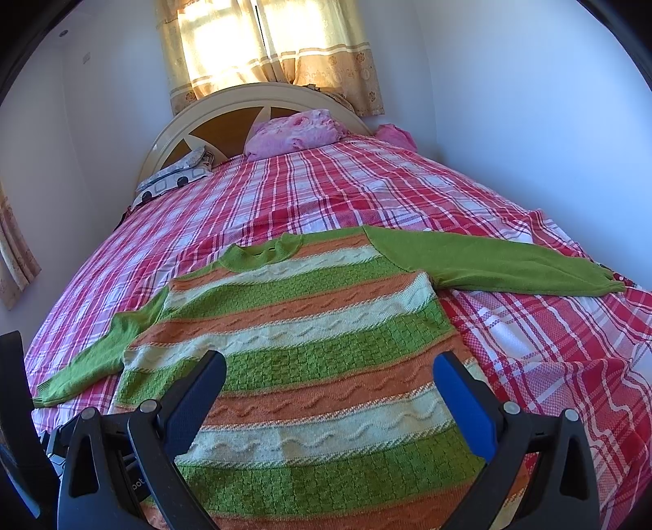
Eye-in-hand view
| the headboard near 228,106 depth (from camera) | 1362 mm |
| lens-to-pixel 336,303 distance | 272 mm |
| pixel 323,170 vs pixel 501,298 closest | Pixel 501,298 |
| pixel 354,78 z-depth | 1353 mm |
